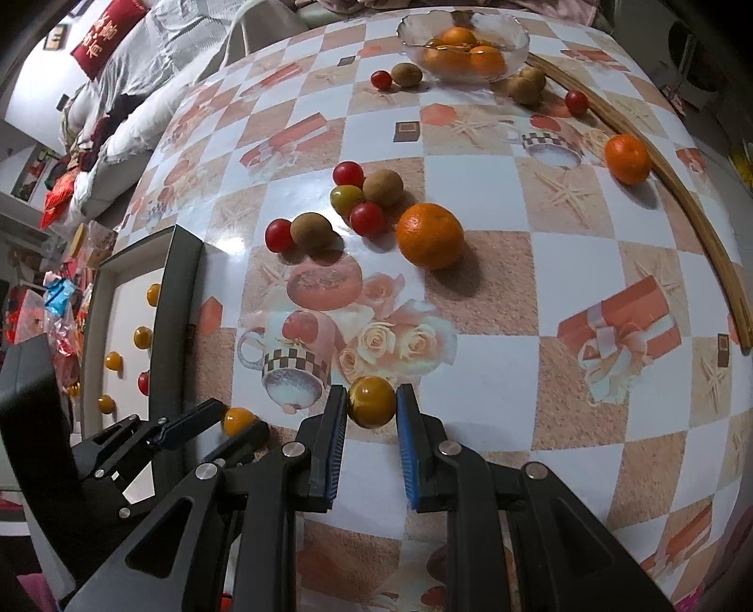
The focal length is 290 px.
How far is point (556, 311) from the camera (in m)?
0.140
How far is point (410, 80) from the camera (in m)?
0.192
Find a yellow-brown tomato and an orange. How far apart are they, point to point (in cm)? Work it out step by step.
Yellow-brown tomato: at (371, 402), depth ~ 10.8 cm
Orange: at (429, 235), depth ~ 13.8 cm
Difference across the image ~ 7.9 cm
Depth difference = 13.8 - 10.8 = 3.0 cm
Total distance = sqrt(difference across the image**2 + depth difference**2) = sqrt(7.9**2 + 3.0**2) = 8.5 cm
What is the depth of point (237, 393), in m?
0.188
